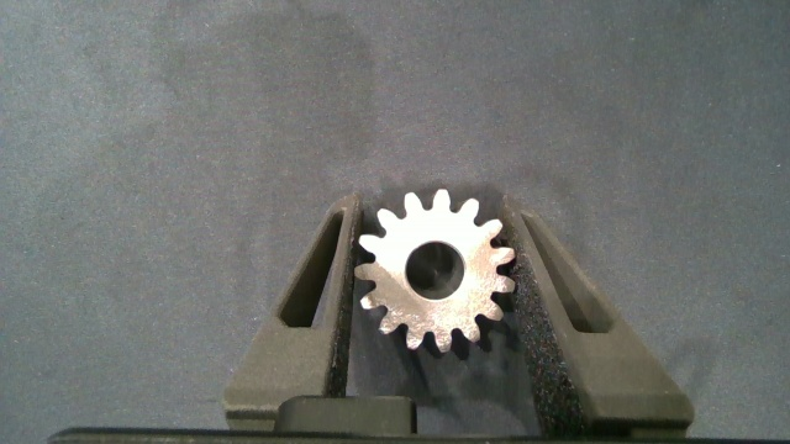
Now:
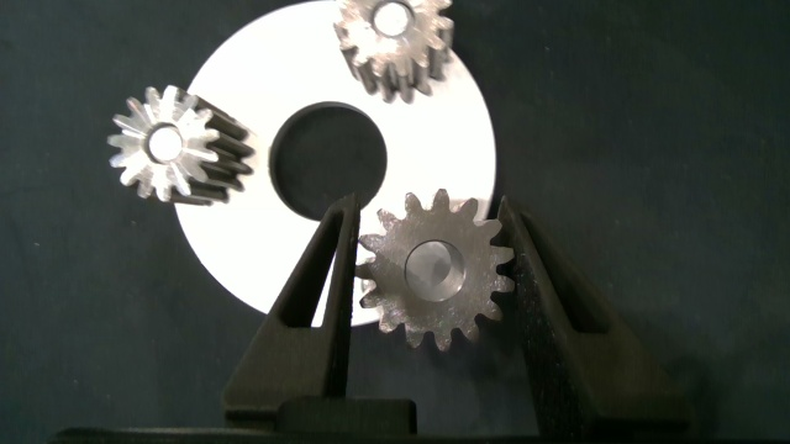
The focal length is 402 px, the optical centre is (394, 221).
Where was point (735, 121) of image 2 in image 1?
out of view
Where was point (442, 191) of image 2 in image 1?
moved
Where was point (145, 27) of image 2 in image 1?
out of view
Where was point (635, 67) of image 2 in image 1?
out of view
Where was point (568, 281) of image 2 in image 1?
on the gripper
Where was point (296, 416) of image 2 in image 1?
on the gripper
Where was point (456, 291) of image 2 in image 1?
moved
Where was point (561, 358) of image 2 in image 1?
on the gripper
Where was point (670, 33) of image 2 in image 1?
out of view
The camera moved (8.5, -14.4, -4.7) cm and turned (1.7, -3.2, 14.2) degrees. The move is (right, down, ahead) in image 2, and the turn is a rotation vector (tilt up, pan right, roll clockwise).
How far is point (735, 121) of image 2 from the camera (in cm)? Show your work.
Same point in image 1: out of view, so can't triangulate
Depth by eye ≈ 16.9 cm
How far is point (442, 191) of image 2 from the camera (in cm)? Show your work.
Same point in image 1: it moved, so can't triangulate
Depth by eye ≈ 10.9 cm
